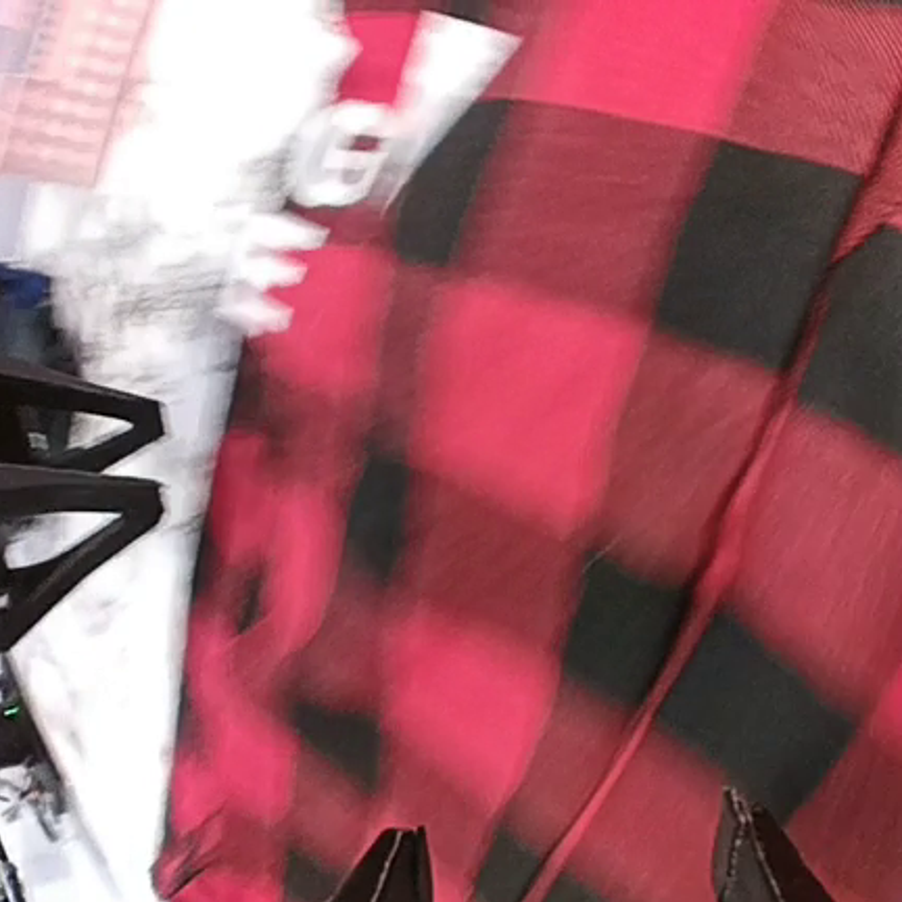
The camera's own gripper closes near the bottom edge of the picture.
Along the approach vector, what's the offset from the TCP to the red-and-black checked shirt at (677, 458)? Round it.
6 centimeters

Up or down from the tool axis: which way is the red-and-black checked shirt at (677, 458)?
up

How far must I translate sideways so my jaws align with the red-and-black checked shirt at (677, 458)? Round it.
right 2 centimeters

